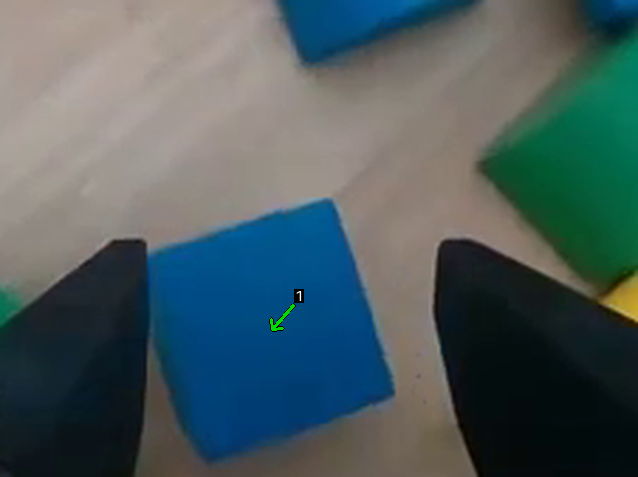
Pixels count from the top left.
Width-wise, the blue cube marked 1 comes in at 1.2in.
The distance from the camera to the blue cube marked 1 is 5.2in.
